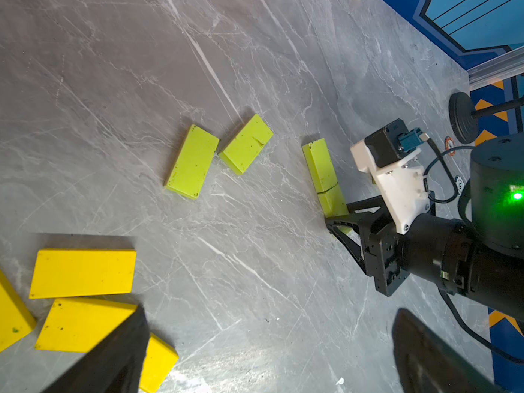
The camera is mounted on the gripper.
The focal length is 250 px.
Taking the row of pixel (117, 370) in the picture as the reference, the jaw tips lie above it.
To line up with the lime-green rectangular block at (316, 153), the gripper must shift right.
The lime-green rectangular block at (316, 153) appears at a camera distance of 0.317m.
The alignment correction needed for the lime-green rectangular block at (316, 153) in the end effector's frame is 0.056m to the right and 0.027m down.
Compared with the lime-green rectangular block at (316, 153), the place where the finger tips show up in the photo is lower.
